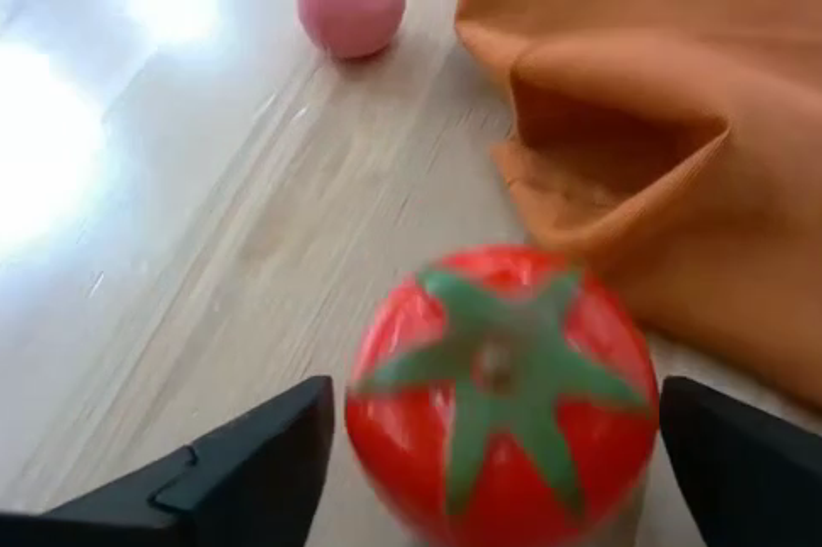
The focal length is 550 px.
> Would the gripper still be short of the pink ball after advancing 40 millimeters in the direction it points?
Yes
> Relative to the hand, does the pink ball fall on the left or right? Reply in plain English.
Relative to the end effector, the pink ball falls on the left.
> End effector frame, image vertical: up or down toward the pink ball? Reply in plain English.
In the wrist camera image, pointing straight at the pink ball requires the gripper to move up.
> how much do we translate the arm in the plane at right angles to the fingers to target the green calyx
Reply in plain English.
The lateral and vertical move bringing the gripper in line with the green calyx is 3 millimeters left and 19 millimeters up.
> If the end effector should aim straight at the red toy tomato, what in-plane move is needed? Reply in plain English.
The alignment correction needed for the red toy tomato in the gripper's frame is 3 millimeters left and 14 millimeters up.
